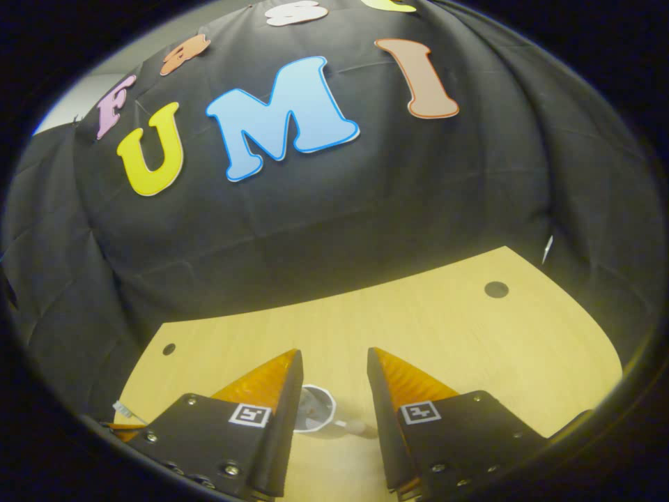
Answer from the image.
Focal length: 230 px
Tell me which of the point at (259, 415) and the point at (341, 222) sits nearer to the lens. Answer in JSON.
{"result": "point at (259, 415)"}
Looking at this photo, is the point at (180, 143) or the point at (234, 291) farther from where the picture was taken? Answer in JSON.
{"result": "point at (234, 291)"}
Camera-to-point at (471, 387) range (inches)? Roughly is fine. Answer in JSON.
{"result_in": 8}
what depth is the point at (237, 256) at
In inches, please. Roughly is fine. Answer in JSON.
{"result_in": 24}
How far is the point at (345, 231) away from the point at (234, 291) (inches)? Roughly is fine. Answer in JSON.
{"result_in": 16}
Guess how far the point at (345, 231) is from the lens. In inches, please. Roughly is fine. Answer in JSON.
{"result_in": 21}
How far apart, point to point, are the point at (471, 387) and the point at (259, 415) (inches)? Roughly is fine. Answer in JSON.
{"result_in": 12}
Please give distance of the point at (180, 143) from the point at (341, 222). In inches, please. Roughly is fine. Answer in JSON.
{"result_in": 21}
